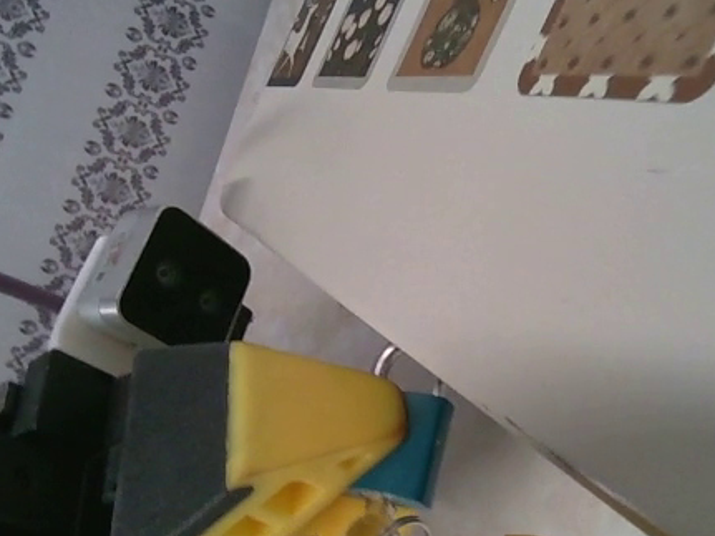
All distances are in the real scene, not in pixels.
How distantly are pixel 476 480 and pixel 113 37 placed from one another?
23.68 inches

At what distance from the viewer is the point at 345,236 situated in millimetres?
142

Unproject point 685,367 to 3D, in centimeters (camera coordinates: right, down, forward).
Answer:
(3.4, 1.0, 6.3)

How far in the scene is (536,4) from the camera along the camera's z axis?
11.4 centimetres

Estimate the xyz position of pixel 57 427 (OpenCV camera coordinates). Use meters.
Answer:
(-0.072, 0.038, 0.159)

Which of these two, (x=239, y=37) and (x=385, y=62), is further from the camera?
(x=239, y=37)

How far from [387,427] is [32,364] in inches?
3.76

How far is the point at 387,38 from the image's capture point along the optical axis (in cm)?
16.2

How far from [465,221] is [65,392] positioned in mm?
113

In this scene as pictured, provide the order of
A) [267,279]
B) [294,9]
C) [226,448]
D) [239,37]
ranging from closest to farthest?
1. [226,448]
2. [267,279]
3. [294,9]
4. [239,37]

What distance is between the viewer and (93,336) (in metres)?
0.200

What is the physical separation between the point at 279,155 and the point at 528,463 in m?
0.119

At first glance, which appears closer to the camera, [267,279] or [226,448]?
[226,448]

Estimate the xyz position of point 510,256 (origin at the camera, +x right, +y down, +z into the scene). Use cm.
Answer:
(2.3, -0.2, 9.6)

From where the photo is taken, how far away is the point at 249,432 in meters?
0.130

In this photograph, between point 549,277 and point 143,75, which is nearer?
point 549,277

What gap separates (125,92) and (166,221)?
512 mm

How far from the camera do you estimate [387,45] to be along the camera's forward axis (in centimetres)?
16.1

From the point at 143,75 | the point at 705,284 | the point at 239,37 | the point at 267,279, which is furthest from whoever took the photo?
the point at 239,37

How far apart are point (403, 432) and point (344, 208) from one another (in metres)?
0.051

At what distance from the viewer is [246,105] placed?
0.609 m

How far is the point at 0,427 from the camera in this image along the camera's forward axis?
161 mm

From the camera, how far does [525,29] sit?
0.114 meters
